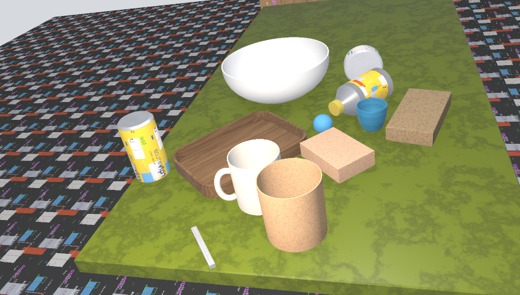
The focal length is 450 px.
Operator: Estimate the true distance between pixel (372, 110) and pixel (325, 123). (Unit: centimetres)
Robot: about 10.2 centimeters
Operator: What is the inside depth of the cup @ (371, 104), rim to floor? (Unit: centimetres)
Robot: about 4.5 centimeters
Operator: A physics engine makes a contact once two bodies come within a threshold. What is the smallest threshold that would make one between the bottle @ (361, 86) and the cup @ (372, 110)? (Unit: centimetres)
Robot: about 0.5 centimeters
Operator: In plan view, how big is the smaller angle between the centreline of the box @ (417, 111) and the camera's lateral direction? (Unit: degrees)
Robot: about 60°
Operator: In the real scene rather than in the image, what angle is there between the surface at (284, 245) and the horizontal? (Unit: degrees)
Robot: about 89°
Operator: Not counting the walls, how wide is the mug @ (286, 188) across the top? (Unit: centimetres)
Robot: about 9.0 centimeters
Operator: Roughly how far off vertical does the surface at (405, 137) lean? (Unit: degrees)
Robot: about 0°
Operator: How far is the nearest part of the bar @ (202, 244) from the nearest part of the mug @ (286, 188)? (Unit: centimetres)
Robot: about 8.6 centimeters
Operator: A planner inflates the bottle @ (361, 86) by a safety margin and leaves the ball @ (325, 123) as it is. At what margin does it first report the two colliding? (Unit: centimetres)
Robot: about 1.8 centimeters
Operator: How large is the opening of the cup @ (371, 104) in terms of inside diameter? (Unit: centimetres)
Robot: about 5.4 centimeters
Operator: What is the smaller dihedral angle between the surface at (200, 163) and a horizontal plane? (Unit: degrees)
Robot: about 0°
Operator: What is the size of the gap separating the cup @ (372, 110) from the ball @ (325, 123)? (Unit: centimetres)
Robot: about 4.8 centimeters
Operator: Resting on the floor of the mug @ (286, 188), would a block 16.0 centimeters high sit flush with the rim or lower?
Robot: no
